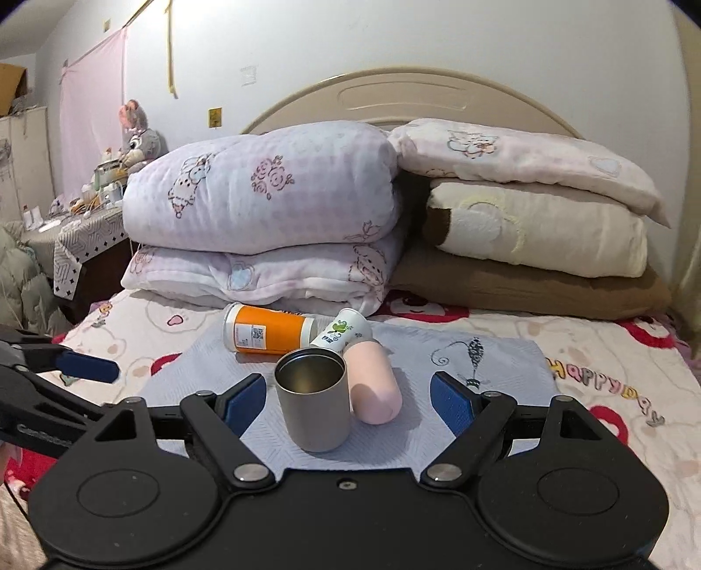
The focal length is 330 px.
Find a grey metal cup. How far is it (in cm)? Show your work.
Position in the image: (310, 376)
Opposite edges: (280, 404), (349, 394)
Span in pixels = sqrt((349 - 280)^2 + (404 - 394)^2) = 70 px
Real span: about 7.1 cm
Depth = focal length * real span / span in pixels = 330 * 7.1 / 70 = 33.5 cm
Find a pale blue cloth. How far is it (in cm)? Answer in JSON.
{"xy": [512, 367], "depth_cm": 45.6}
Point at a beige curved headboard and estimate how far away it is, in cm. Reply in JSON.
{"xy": [385, 97], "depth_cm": 86.1}
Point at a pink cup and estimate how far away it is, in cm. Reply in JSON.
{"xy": [376, 397], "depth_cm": 36.4}
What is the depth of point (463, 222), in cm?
55.2
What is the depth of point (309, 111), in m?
0.942
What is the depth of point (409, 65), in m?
0.796
